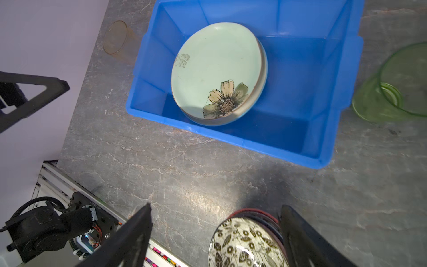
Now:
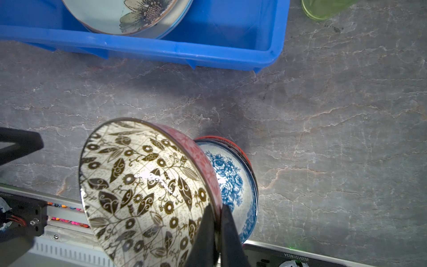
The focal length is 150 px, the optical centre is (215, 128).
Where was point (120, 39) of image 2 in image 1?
[207, 131]
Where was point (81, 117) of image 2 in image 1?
[159, 163]
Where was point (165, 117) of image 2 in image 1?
[219, 177]
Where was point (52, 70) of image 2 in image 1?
[150, 127]
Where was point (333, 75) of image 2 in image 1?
[392, 174]
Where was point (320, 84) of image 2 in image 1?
[375, 181]
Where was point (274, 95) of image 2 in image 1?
[323, 180]
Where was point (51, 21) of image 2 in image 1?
[160, 101]
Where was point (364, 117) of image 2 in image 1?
out of view
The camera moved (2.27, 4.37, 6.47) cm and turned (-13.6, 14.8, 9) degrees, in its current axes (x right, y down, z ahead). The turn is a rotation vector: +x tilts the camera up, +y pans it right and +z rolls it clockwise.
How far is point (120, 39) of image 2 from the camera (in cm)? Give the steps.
In image 1: (207, 131)
Lens distortion: small, but non-square pixels can throw off triangulation
Estimated depth ≈ 16.0 cm
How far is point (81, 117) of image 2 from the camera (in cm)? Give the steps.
In image 1: (159, 163)
Lens distortion: small
Without the rotation = (159, 163) rotated by (13.6, -14.8, -9) degrees = (116, 141)
Disparity in x = 116 - 81 = 35 px
Pixels from centre = 116 - 215 = -99 px
Depth = (focal length × move right - pixels from centre × move ahead) / disparity = (150 × 2.27 - (-99) × 6.47) / 35 = (340.5 - (-640.53)) / 35 = 981.03 / 35 = 28.0 cm
